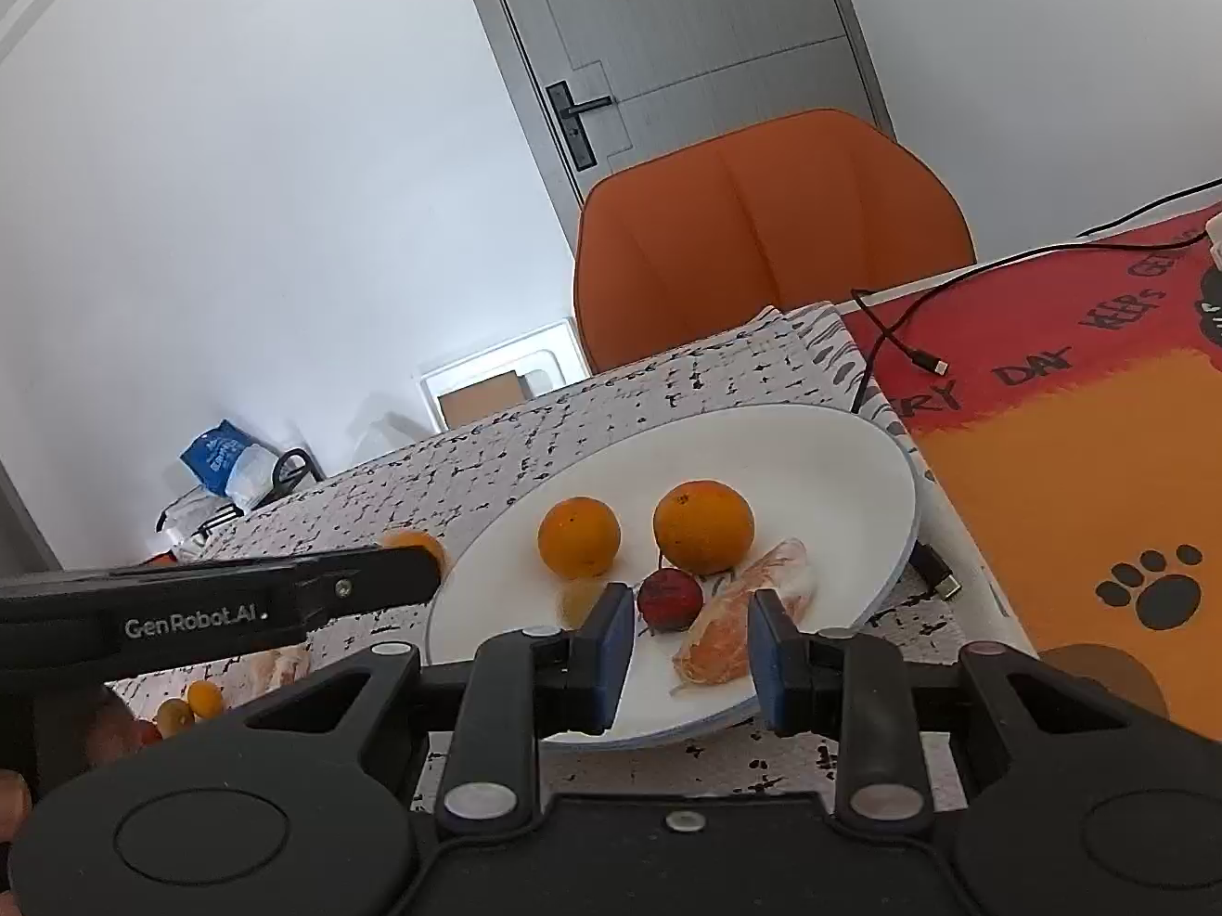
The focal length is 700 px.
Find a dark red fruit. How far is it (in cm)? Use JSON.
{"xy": [669, 597], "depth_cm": 26.8}
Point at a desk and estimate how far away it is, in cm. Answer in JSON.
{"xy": [1131, 493], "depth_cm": 25.3}
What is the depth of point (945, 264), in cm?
75.7
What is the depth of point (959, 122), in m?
1.240
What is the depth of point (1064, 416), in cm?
32.2
